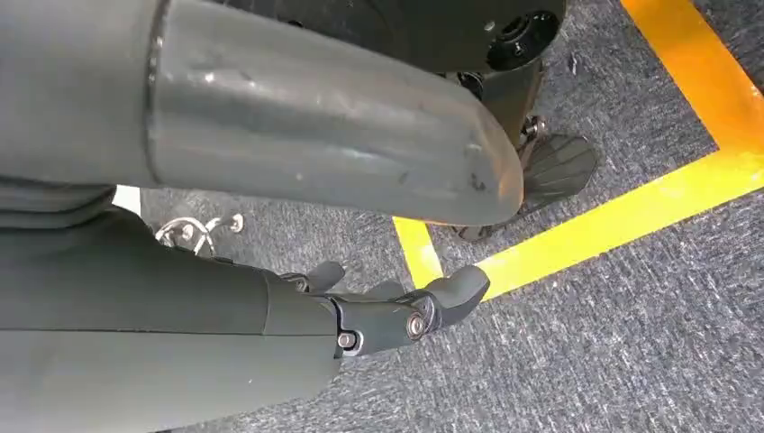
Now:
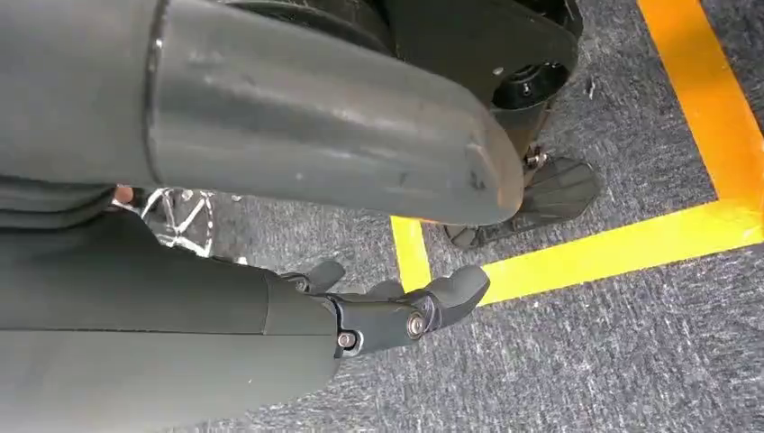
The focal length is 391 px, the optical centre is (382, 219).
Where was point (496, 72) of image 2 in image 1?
[488, 28]
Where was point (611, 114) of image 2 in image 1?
[597, 85]
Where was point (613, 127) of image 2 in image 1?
[602, 98]
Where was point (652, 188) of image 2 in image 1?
[651, 149]
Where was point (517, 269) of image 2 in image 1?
[529, 252]
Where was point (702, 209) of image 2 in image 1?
[705, 161]
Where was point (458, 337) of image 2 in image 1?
[480, 331]
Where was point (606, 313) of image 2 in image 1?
[628, 281]
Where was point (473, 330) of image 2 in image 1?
[495, 321]
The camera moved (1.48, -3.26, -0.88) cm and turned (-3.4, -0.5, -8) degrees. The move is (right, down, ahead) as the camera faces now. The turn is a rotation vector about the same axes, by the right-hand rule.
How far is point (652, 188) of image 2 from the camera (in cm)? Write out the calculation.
In image 1: (651, 149)
Lens distortion: small
With the camera's turn undone = (651, 149) rotated by (3.4, 0.5, 8) degrees = (668, 164)
Disparity in y = 164 - 188 = -24 px
Pixels from centre = 164 - 219 = -55 px
Depth = (focal length · move down - pixels from centre · move ahead) / disparity = (391 · (-3.26) - (-55) · (-0.88)) / (-24) = (-1274.66 - 48.4) / (-24) = -1323.06 / (-24) = 55.1 cm
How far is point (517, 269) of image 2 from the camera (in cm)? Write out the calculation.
In image 1: (529, 252)
Lens distortion: small
With the camera's turn undone = (529, 252) rotated by (3.4, 0.5, 8) degrees = (528, 249)
Disparity in y = 249 - 269 = -20 px
Pixels from centre = 249 - 219 = 30 px
Depth = (focal length · move down - pixels from centre · move ahead) / disparity = (391 · (-3.26) - 30 · (-0.88)) / (-20) = (-1274.66 - (-26.4)) / (-20) = -1248.26 / (-20) = 62.4 cm
